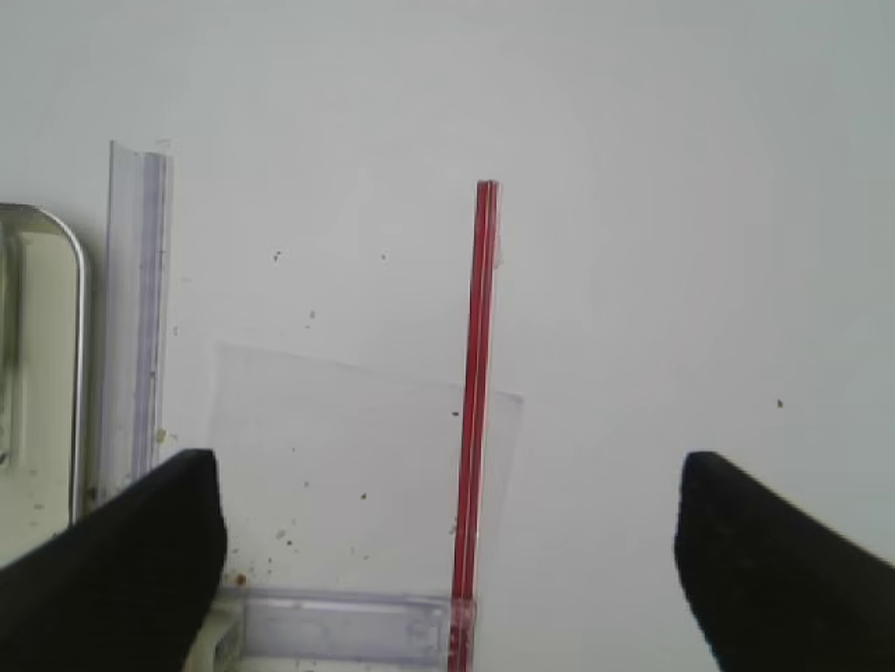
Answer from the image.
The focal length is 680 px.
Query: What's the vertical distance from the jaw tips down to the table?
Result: The drop is 0.226 meters.
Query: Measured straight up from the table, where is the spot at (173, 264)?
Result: It's 0.000 meters up.
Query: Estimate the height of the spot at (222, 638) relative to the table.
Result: It's 0.032 meters up.
